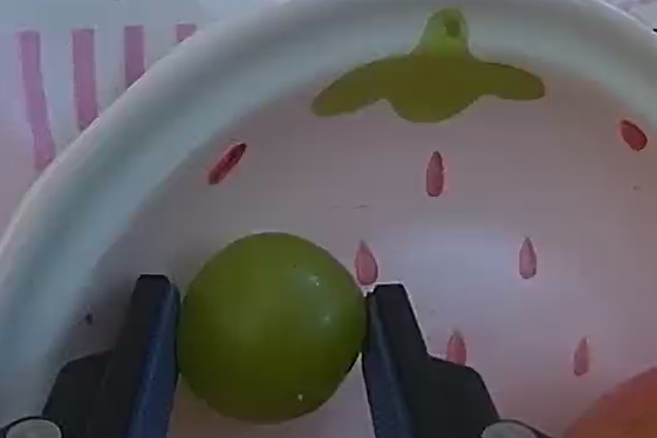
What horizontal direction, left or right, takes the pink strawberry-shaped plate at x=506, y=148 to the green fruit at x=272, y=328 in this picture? Left.
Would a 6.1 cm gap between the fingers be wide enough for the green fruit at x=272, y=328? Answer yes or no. Yes.
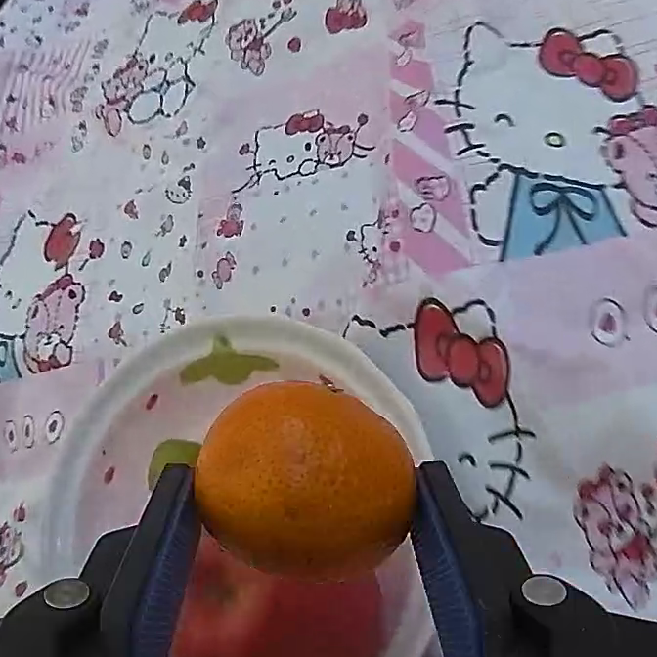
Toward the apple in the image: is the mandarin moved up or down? Down.
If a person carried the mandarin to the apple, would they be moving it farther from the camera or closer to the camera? Farther.
